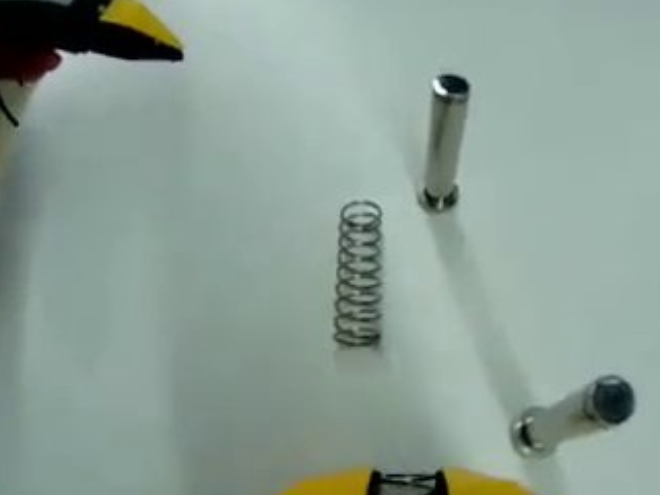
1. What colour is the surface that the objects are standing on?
White or pale grey
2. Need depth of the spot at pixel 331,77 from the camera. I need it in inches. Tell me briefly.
Maybe 8.8 inches.
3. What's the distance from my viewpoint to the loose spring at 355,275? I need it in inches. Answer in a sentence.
It's roughly 6.3 inches from the lens.
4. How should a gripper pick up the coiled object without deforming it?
Grip it gently around the sides of its coils, using only light force so it isn't squashed or bent.
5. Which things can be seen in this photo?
A metal coil spring, two shiny metal cylinders with flanged bases, and black and yellow parts at the edges are in view on a pale surface.
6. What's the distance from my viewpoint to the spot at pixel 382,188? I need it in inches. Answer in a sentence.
I'd say 7.0 inches.
